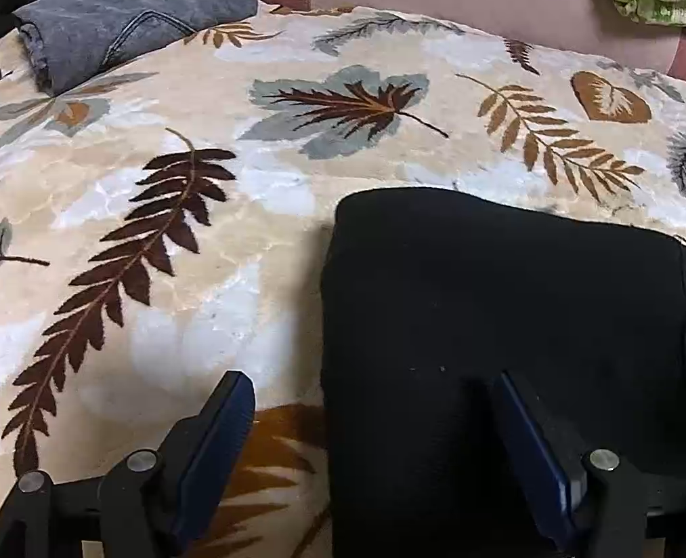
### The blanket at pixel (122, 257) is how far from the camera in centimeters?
20.2 cm.

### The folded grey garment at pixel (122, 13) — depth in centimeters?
30.5 cm.

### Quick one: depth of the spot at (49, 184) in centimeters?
22.2 cm.

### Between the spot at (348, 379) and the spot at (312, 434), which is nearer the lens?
The spot at (348, 379).

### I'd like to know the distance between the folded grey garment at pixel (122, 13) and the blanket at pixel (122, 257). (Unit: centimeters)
28.4 cm.

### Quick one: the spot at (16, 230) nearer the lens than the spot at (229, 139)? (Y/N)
Y.

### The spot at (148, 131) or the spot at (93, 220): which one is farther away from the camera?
The spot at (148, 131).

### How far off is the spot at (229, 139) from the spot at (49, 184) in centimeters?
13.0 cm.

